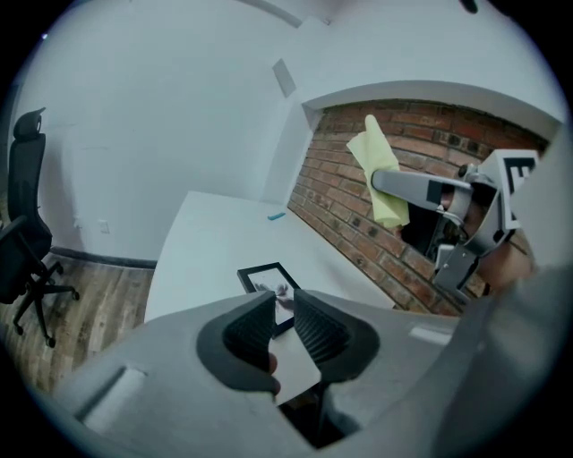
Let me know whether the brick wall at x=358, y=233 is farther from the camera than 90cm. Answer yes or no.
No
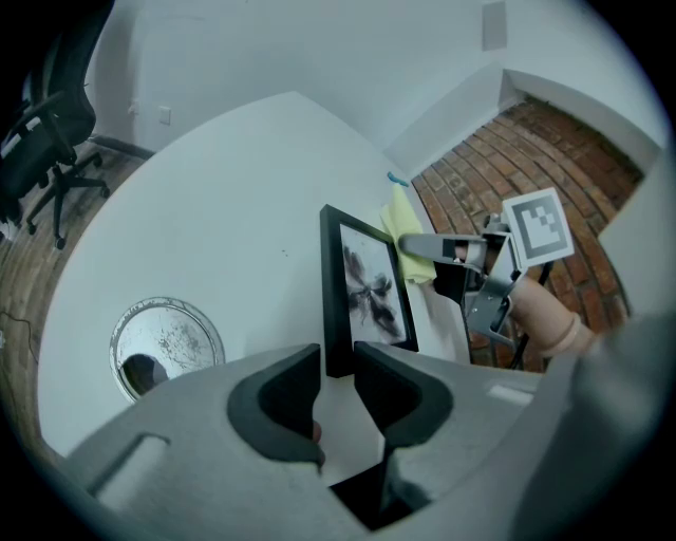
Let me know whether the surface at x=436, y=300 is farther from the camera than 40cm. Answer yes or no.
No
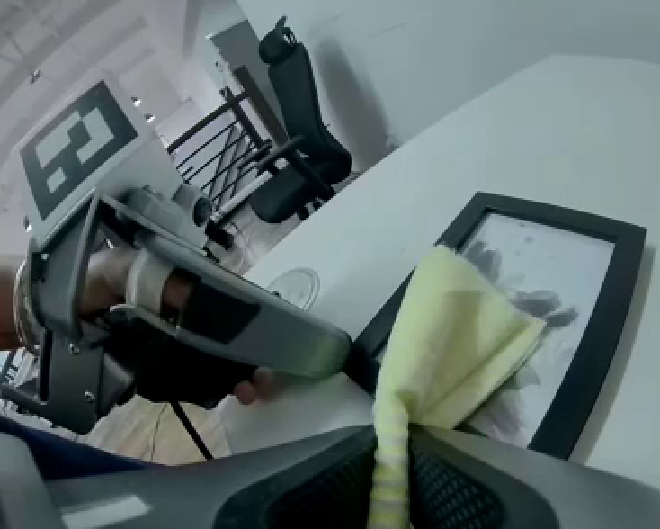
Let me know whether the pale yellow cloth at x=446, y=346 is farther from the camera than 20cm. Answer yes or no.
No
